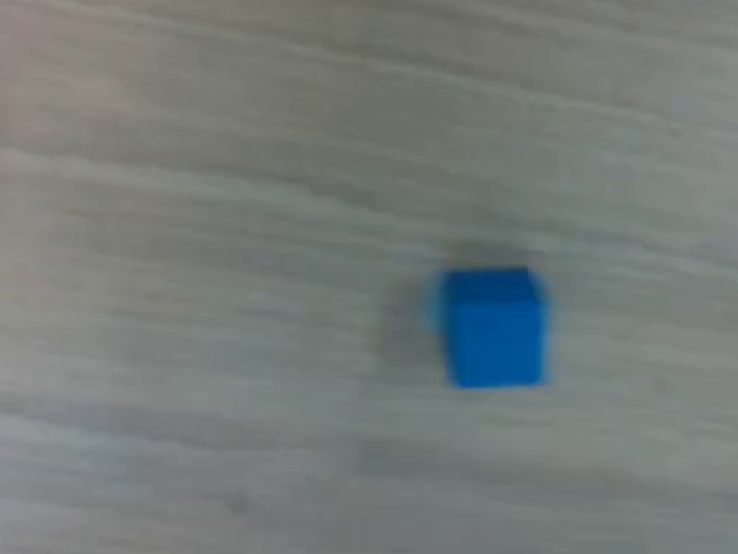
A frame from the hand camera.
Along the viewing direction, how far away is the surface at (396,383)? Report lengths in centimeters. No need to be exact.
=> 32cm
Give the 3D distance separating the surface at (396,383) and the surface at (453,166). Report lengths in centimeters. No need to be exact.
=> 7cm
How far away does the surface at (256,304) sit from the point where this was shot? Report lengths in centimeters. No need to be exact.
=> 31cm
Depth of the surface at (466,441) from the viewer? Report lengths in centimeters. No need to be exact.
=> 32cm
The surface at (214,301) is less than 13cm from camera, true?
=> no
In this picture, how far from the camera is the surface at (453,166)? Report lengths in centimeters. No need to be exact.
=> 29cm
